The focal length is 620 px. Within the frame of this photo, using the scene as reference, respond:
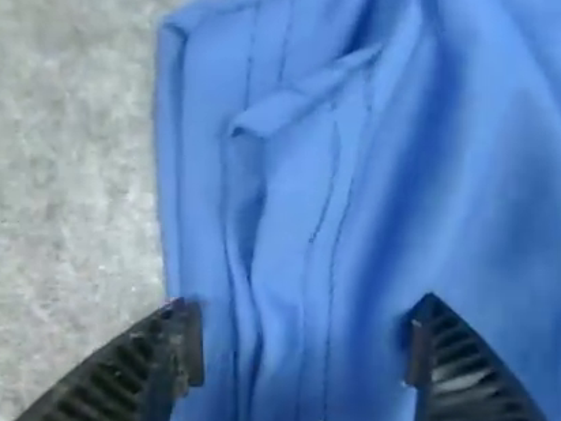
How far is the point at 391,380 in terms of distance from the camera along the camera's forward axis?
0.13 m

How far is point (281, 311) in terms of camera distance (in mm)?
125

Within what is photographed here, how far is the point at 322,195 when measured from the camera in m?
0.12

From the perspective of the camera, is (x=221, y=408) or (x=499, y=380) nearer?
(x=499, y=380)

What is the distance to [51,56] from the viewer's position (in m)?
0.11

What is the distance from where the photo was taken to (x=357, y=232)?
12.0 centimetres

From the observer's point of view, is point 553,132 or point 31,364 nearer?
point 553,132

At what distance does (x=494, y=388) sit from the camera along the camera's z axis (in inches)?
3.85

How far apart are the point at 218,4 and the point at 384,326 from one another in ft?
0.23

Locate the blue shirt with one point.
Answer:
[492, 119]

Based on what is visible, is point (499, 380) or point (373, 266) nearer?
point (499, 380)

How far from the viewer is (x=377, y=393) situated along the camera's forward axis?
0.431 feet

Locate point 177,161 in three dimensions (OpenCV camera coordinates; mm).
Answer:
(-19, -9, 116)

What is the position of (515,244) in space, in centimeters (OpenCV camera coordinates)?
(4.5, 0.7, 12.2)

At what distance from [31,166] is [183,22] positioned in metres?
0.04

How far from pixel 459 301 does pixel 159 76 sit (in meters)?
0.07

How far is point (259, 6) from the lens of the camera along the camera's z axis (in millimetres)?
105

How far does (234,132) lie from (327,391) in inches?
2.35
